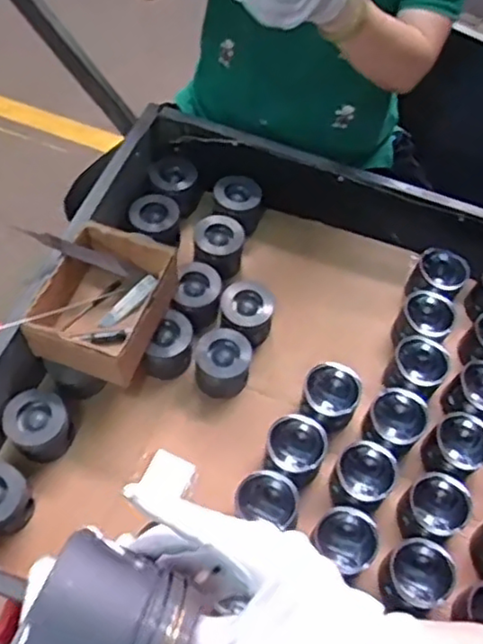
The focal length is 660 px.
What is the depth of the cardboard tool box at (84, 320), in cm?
96.4
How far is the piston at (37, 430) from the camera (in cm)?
94.8
